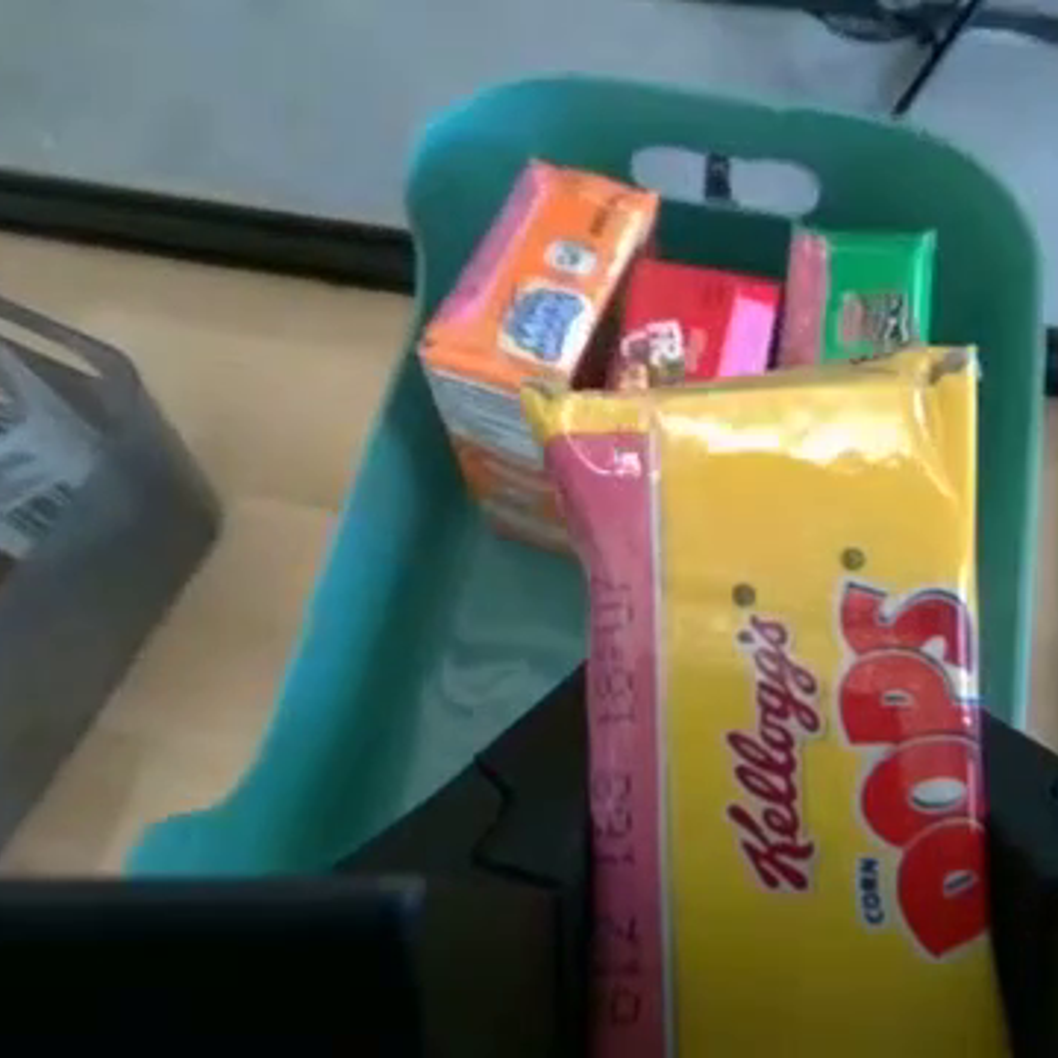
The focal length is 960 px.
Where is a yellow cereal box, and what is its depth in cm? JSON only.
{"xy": [824, 736], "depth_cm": 6.8}
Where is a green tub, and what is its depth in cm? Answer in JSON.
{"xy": [386, 706], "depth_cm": 31.1}
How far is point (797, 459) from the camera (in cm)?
7.3
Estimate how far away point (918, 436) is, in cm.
7.3
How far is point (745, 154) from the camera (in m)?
0.285
